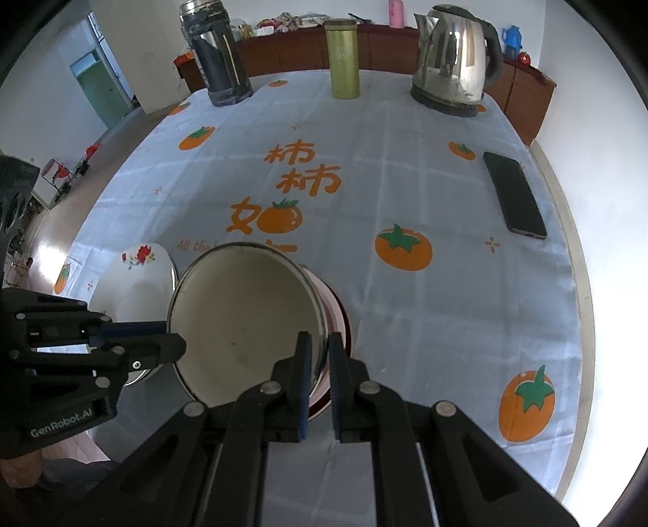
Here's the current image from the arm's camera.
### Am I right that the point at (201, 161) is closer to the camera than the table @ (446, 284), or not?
No

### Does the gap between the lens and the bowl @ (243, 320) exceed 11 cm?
Yes

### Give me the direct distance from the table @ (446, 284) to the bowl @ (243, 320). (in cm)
19.7 cm

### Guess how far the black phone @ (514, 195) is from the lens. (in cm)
26.2 cm

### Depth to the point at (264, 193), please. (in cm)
31.8 cm

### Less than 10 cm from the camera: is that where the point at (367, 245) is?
No

